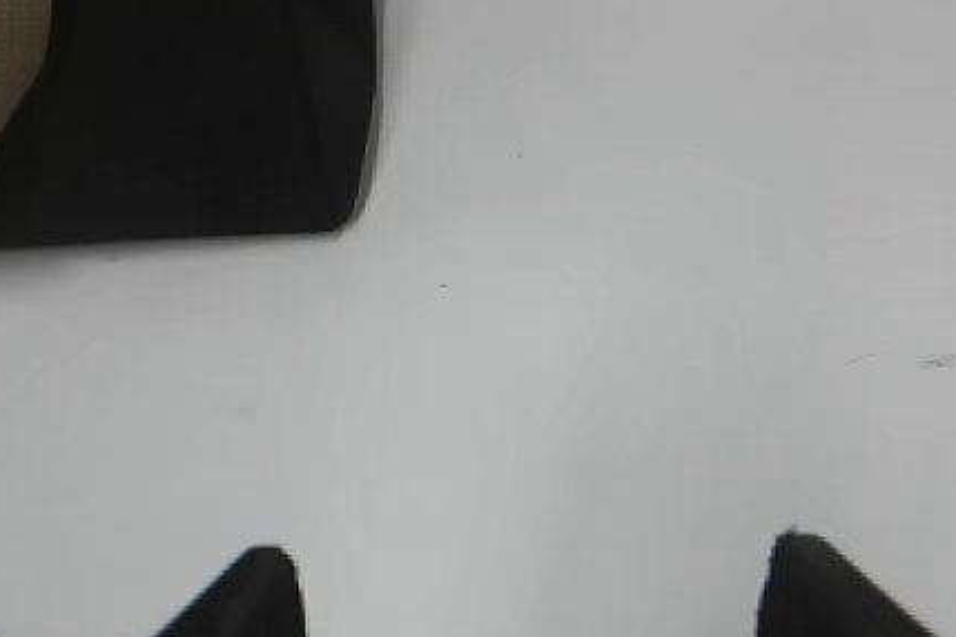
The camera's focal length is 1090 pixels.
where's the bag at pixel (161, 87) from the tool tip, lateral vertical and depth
Left 11.8 cm; up 1.8 cm; forward 27.5 cm
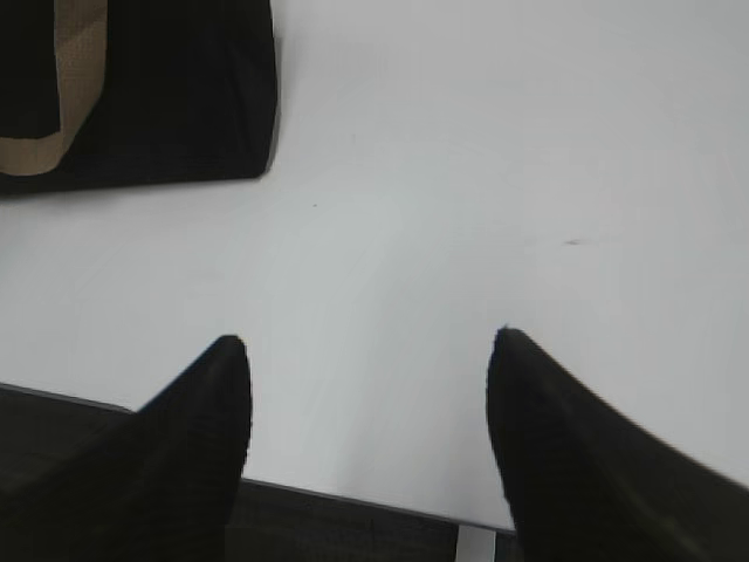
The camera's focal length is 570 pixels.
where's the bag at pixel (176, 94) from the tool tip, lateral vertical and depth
Left 11.5 cm; up 1.9 cm; forward 27.0 cm
